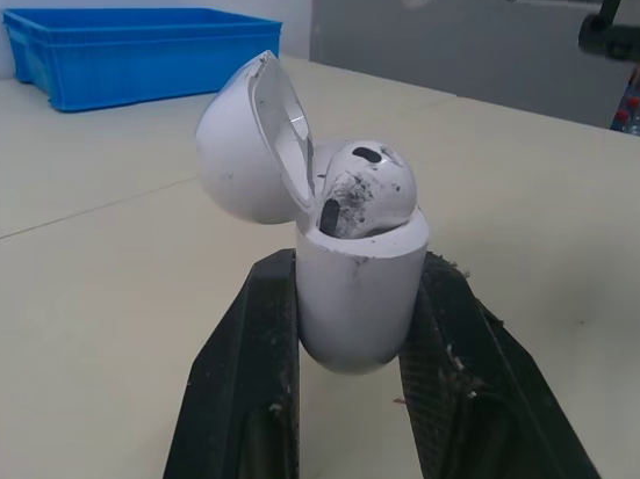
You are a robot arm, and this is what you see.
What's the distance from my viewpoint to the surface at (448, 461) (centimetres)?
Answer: 6.5 centimetres
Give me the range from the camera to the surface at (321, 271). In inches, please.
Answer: 2.6 inches
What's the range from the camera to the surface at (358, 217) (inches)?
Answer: 2.5 inches
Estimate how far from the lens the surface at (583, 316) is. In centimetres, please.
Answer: 23.0 centimetres
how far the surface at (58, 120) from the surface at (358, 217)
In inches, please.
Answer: 18.1 inches
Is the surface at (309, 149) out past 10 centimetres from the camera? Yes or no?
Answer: no
